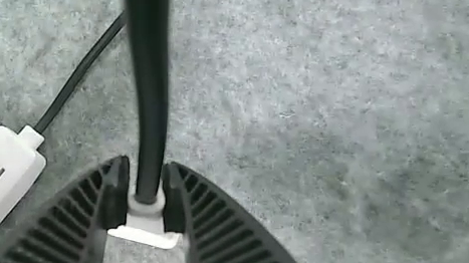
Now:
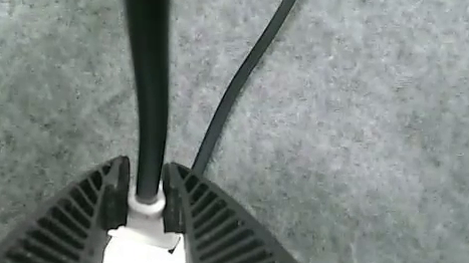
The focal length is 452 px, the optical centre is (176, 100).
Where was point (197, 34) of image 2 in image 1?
out of view
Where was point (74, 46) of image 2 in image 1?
out of view
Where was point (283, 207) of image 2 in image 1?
[185, 91]
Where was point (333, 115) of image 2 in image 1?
[209, 12]
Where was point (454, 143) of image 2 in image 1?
[304, 3]
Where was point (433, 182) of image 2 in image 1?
[293, 37]
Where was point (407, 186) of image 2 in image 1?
[274, 46]
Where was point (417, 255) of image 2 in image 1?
[291, 94]
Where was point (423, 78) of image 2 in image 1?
out of view
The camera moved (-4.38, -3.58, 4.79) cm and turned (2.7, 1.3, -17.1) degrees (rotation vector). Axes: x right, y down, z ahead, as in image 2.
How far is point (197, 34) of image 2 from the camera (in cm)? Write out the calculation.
Same point in image 1: out of view, so can't triangulate
Depth: about 20.8 cm
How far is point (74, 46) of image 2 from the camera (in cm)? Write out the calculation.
Same point in image 1: out of view, so can't triangulate
Depth: about 21.0 cm
